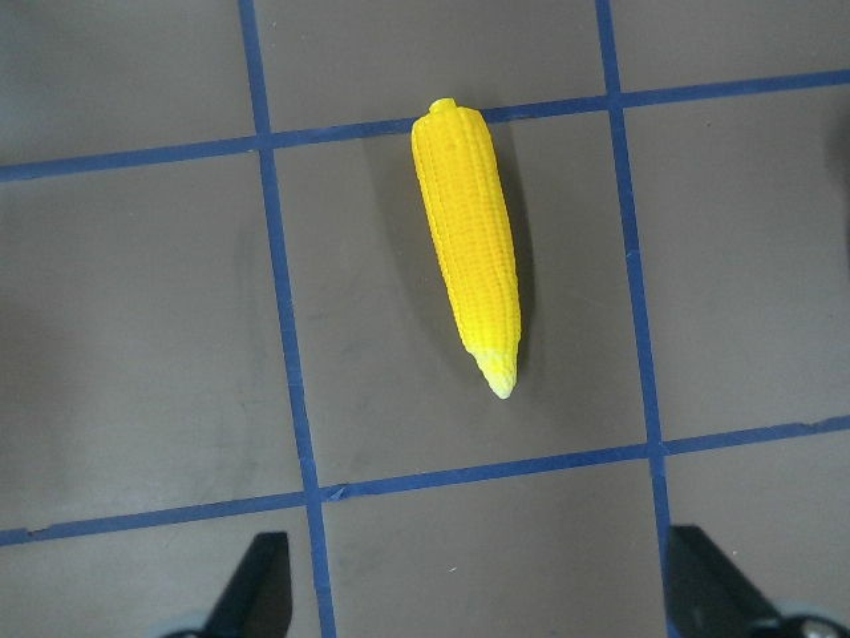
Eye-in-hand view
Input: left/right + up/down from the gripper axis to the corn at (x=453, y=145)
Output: right 0.001 metres; up 0.138 metres
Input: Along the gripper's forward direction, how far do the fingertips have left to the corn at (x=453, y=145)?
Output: about 0.214 metres
